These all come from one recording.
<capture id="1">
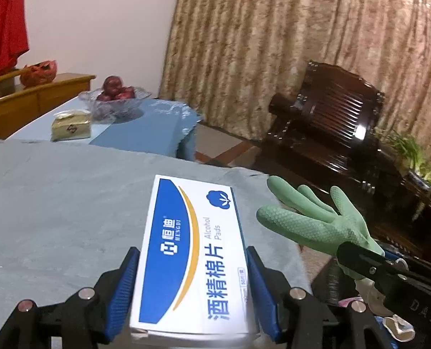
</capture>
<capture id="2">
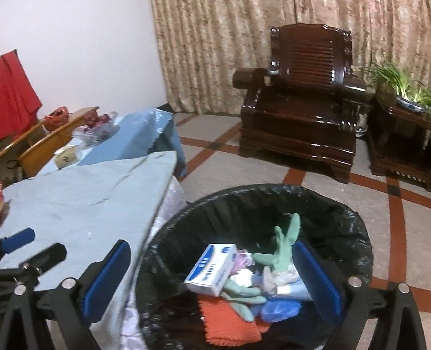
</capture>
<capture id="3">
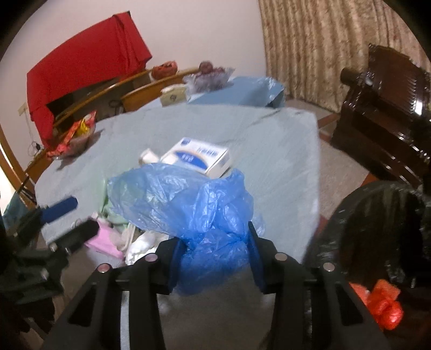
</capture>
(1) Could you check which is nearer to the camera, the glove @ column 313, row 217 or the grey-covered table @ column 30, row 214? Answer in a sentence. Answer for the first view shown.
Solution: The nearer one is the glove.
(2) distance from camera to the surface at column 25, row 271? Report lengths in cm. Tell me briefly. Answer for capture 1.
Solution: 19.0 cm, roughly.
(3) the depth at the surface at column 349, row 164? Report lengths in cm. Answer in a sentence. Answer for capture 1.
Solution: That's 134.6 cm.
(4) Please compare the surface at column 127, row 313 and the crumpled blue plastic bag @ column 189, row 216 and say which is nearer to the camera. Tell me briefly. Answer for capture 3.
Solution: Looks like the crumpled blue plastic bag @ column 189, row 216.
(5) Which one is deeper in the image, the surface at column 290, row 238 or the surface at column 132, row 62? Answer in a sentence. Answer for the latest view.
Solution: The surface at column 132, row 62 is the farther one.
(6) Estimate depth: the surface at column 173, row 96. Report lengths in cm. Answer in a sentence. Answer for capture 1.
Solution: The surface at column 173, row 96 sits about 242.2 cm away.
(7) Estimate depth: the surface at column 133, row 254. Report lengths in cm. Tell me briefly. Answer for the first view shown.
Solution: Around 9.3 cm.
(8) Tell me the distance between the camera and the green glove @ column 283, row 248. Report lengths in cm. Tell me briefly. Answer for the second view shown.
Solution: Roughly 30.8 cm.
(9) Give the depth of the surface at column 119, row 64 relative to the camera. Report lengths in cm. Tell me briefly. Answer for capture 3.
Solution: 93.0 cm.
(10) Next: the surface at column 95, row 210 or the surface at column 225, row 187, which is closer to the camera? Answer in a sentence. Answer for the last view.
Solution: The surface at column 225, row 187 is nearer the lens.
